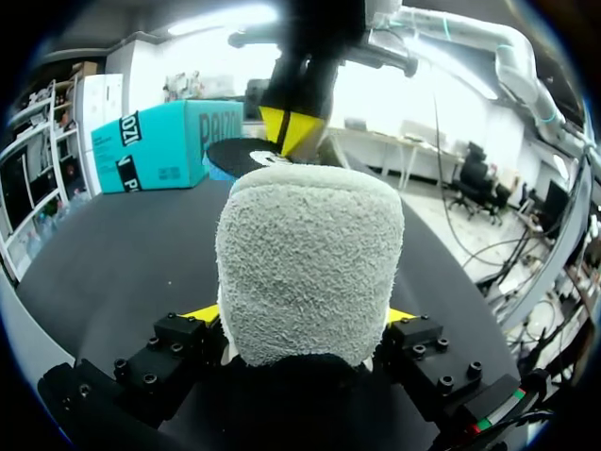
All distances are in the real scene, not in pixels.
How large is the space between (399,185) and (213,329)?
3.151m

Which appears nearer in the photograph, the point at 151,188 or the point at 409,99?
the point at 151,188

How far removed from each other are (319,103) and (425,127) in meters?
3.791

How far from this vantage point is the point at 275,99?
0.394 feet

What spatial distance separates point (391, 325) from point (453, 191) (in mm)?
4133

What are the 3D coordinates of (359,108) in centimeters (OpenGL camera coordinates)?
(91.4, 181.8, -259.7)

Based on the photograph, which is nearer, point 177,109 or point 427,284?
point 427,284

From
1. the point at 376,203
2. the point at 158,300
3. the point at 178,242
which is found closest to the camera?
the point at 376,203

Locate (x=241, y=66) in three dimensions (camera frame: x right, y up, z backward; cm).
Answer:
(-87.1, 235.5, -215.1)

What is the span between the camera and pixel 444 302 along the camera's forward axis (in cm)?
14.8

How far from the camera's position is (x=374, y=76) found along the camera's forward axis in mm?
2328

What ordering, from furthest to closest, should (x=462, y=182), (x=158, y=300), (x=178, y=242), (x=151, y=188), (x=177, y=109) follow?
(x=462, y=182)
(x=151, y=188)
(x=177, y=109)
(x=178, y=242)
(x=158, y=300)

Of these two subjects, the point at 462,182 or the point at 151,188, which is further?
the point at 462,182

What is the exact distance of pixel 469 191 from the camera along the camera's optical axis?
2.125m

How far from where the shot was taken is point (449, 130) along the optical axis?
2.718 meters

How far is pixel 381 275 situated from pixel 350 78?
329.3 centimetres

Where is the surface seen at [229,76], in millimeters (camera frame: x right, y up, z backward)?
(-958, 2033, -2033)

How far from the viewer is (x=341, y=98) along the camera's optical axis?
2.517m

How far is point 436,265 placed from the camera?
0.196 meters

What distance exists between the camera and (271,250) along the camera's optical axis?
5.4 cm

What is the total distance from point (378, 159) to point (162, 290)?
3.481 m

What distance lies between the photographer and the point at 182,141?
263mm

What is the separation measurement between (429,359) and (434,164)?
4060 millimetres
